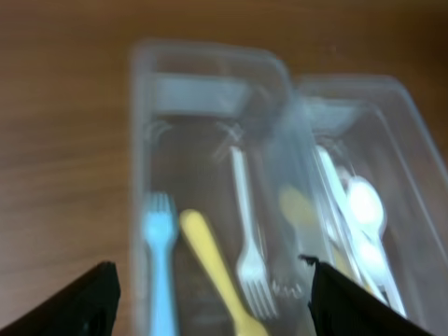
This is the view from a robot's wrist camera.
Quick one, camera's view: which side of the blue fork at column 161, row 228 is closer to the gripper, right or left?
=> right
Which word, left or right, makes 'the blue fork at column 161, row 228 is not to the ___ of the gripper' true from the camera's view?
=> right
